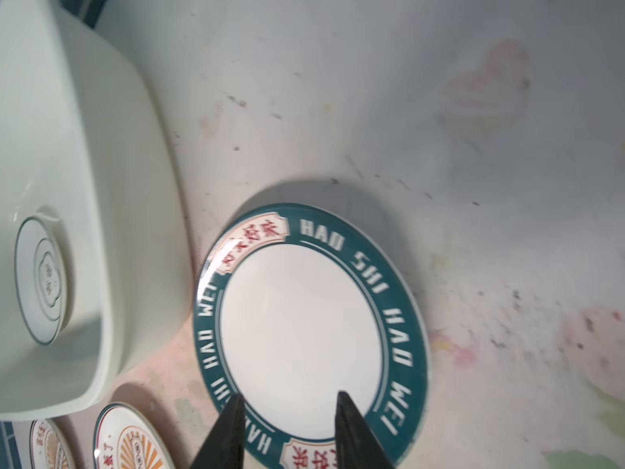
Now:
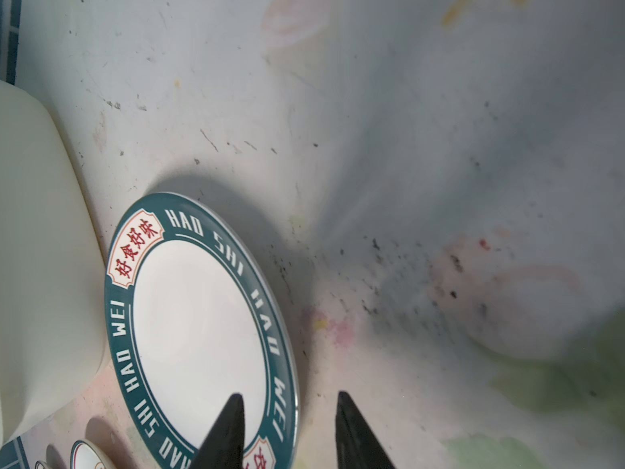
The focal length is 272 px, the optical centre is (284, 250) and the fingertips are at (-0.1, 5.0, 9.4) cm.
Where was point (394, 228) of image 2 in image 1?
[537, 286]
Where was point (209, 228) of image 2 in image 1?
[355, 247]
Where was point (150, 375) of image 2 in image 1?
[230, 357]
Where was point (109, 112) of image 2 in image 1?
[229, 106]
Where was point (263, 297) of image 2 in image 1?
[407, 317]
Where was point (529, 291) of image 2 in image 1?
out of view
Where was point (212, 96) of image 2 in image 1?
[368, 131]
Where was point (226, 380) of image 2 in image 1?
[325, 378]
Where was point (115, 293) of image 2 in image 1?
[210, 277]
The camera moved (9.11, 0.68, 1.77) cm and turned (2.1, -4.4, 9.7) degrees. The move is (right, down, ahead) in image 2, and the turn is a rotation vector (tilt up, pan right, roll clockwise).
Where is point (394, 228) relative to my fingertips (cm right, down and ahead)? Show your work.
Same point in image 1: (537, 286)
Lens distortion: small
Without the rotation = (537, 286) rotated by (-2.1, 4.4, -9.7) degrees = (583, 251)
Shift in x = 583 − 394 = 189 px
Pixels from centre = 583 − 284 = 299 px
Depth = (focal length × move right − pixels from centre × move ahead) ÷ shift = (272 × 9.11 − 299 × 1.77) ÷ 189 = (2477.92 − 529.23) ÷ 189 = 1948.69 ÷ 189 = 10.3 cm
Right of the camera = (x − centre x) × depth ÷ focal length = (394 − 284) × 10.3 ÷ 272 = 4.2 cm
Down from the camera = (y − centre y) × depth ÷ focal length = (228 − 250) × 10.3 ÷ 272 = -0.8 cm
From the fingertips = (right, down, depth) − fingertips = (4.2, -0.8, 10.3) − (-0.1, 5.0, 9.4) = (4.3, -5.8, 0.9) cm
If I closed now, would that point be between the fingertips? no
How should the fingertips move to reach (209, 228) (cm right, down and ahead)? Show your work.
Same point in image 1: (355, 247)
Lens distortion: small
Without the rotation = (355, 247) rotated by (-2.1, 4.4, -9.7) degrees = (377, 243)
Shift in x = 377 − 209 = 168 px
Pixels from centre = 377 − 284 = 93 px
Depth = (focal length × move right − pixels from centre × move ahead) ÷ shift = (272 × 9.11 − 93 × 1.77) ÷ 168 = (2477.92 − 164.61) ÷ 168 = 2313.31 ÷ 168 = 13.8 cm
Right of the camera = (x − centre x) × depth ÷ focal length = (209 − 284) × 13.8 ÷ 272 = -3.8 cm
Down from the camera = (y − centre y) × depth ÷ focal length = (228 − 250) × 13.8 ÷ 272 = -1.1 cm
From the fingertips = (right, down, depth) − fingertips = (-3.8, -1.1, 13.8) − (-0.1, 5.0, 9.4) = (-3.7, -6.1, 4.4) cm
If I closed now, would that point be between the fingertips? no
